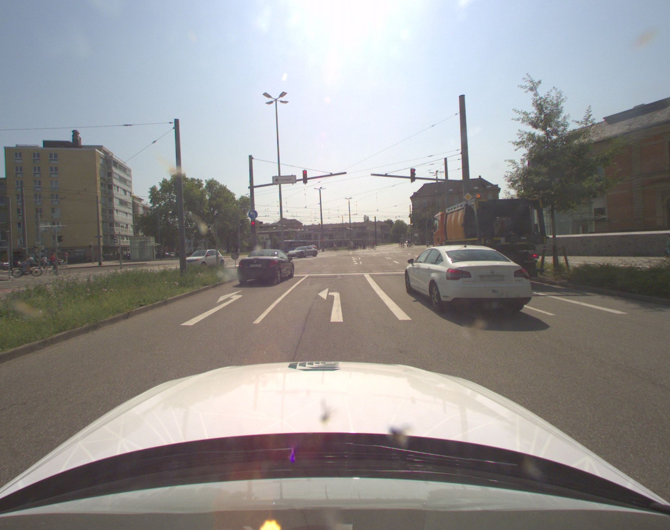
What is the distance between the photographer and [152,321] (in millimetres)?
6361

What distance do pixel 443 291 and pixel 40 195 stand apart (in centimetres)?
7852

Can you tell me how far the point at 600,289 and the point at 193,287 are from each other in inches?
492

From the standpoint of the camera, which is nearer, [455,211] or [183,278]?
[183,278]

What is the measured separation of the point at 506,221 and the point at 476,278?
5861mm

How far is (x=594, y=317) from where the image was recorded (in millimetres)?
6554

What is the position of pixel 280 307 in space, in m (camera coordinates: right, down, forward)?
(-1.36, 1.02, 7.56)

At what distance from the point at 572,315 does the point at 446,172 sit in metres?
30.5

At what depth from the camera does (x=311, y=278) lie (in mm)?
14225

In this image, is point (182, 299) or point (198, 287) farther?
point (198, 287)

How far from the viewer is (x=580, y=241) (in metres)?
21.8

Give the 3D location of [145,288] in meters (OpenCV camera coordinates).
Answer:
(-5.12, 0.63, 8.04)

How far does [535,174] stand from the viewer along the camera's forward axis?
42.0 ft

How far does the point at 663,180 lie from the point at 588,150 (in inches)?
1120

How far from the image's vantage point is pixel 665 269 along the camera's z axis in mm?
8812

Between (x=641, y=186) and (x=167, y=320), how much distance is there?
42.2m

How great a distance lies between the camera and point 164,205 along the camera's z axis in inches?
2723

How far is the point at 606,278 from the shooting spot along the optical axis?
32.1 feet

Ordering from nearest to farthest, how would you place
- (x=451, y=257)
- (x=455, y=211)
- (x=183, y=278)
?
(x=451, y=257) < (x=183, y=278) < (x=455, y=211)

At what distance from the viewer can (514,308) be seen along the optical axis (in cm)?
713

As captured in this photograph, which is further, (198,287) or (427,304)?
(198,287)

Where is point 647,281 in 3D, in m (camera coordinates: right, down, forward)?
(7.77, 0.36, 8.54)

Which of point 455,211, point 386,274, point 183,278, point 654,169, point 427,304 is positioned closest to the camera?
point 427,304
